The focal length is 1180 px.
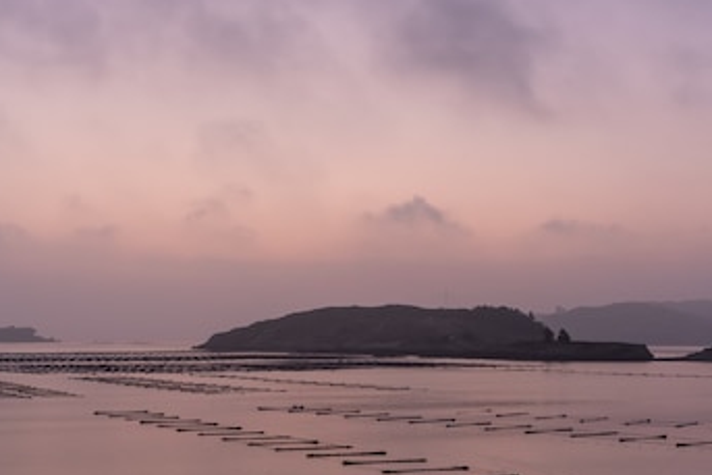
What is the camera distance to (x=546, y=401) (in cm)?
7011

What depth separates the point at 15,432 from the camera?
44441 mm

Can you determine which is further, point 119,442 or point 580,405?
point 580,405

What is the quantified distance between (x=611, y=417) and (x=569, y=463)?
72.3 feet

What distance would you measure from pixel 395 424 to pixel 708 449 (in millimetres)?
14033

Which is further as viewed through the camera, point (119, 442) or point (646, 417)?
point (646, 417)

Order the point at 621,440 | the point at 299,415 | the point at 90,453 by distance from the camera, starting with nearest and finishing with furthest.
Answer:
1. the point at 90,453
2. the point at 621,440
3. the point at 299,415

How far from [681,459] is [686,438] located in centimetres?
808

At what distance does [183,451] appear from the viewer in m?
38.1

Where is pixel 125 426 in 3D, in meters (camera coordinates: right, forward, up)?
(-9.52, 48.39, -7.82)

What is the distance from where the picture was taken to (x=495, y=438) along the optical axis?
44131 mm

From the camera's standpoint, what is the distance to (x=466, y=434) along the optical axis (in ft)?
150

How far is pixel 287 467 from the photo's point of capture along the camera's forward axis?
33786 mm

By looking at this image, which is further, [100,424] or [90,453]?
[100,424]

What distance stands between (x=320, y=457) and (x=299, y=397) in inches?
1426

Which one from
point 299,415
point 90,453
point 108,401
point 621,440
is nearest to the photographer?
point 90,453

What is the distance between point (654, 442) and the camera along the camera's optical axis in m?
43.4

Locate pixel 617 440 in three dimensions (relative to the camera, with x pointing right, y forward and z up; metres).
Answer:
(9.65, 44.13, -7.53)

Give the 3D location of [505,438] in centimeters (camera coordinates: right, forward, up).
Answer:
(553, 4409, -748)

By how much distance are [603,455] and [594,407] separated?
89.0 ft

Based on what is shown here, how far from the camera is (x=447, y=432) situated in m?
46.5

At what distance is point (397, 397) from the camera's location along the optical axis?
72692 mm

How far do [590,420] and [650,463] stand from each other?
1900 centimetres
